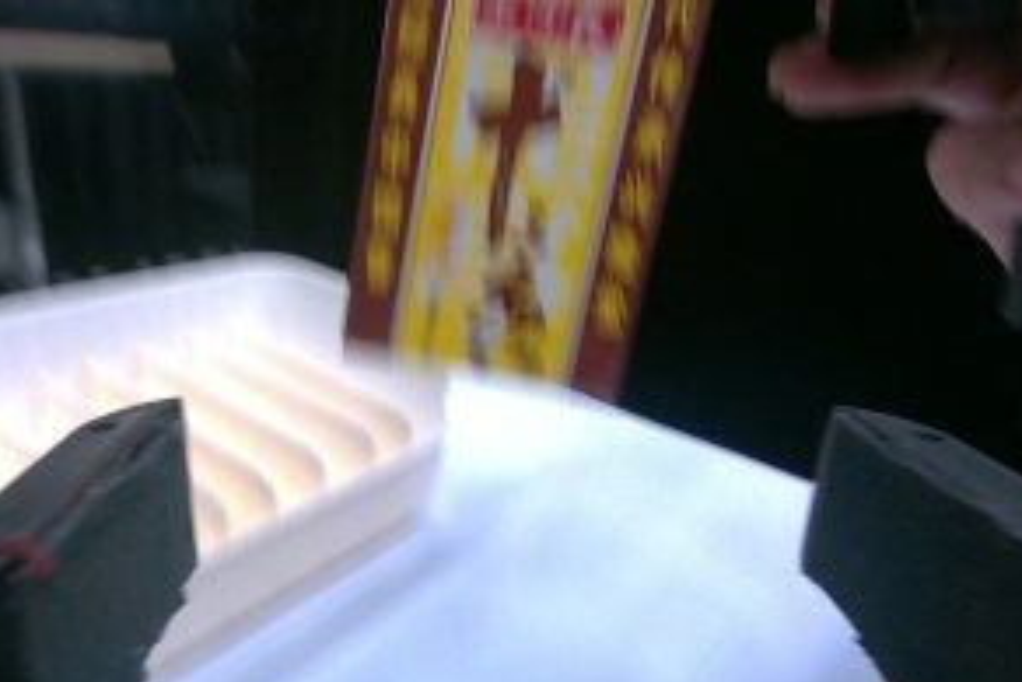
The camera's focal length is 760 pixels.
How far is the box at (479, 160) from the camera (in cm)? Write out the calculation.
True size ≈ 5.8 cm
Opposite edges: (371, 136), (662, 201)
Apparent size = √((662 − 371)² + (201 − 136)²) = 298 px
Distance from the camera = focal length × true size ÷ apparent size = 760 × 5.8 ÷ 298 = 14.8 cm
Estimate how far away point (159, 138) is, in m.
2.364
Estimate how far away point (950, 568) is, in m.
0.072
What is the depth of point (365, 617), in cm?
30.8
